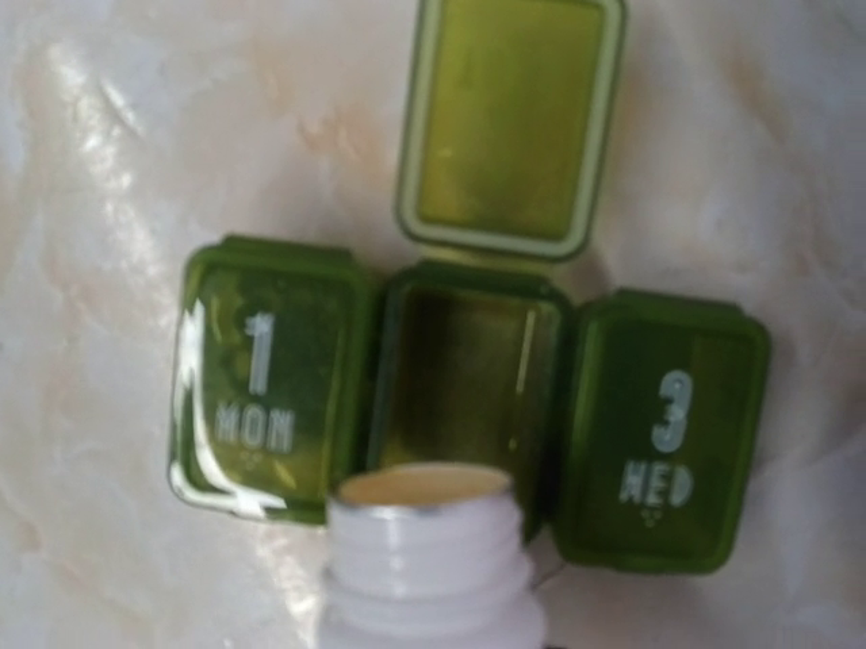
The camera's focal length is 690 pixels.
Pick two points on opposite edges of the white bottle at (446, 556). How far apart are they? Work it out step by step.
Real span ~ 2.3 cm
Edge pixels: (332, 556), (527, 556)
Apparent span = 527 - 332 = 195 px
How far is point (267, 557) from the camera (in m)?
0.127
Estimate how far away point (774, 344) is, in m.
0.119
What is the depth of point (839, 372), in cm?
11.9
